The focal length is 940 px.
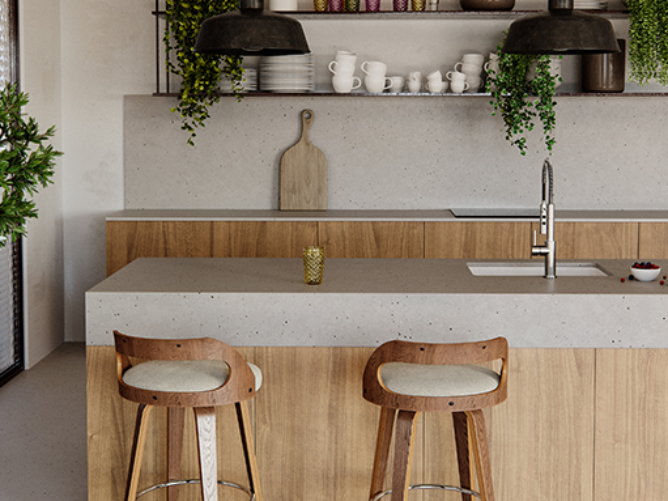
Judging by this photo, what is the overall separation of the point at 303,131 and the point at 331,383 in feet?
9.58

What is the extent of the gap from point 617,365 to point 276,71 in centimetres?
306

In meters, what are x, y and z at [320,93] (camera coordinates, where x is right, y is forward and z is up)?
(-0.08, 5.55, 0.93)

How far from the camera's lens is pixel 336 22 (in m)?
5.89

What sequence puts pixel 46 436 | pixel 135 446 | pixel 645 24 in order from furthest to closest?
pixel 645 24 > pixel 46 436 > pixel 135 446

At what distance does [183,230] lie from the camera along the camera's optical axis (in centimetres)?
554

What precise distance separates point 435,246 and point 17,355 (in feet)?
8.25

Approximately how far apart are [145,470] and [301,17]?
3.33 metres

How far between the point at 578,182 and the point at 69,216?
327cm

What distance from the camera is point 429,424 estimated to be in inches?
131

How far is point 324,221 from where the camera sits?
18.0 feet

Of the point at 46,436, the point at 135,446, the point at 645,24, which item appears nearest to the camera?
the point at 135,446

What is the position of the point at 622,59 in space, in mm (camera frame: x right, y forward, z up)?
(1723, 5585, 1138)

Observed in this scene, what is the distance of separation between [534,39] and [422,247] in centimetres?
240

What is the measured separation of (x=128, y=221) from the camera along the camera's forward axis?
553cm

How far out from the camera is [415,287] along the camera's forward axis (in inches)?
132

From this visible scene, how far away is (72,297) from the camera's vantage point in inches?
243

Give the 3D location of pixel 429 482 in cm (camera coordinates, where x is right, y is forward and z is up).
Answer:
(33, 333, -81)

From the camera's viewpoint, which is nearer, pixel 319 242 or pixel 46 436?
pixel 46 436

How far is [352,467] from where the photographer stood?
11.0ft

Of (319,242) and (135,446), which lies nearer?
(135,446)

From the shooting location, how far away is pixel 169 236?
18.2ft
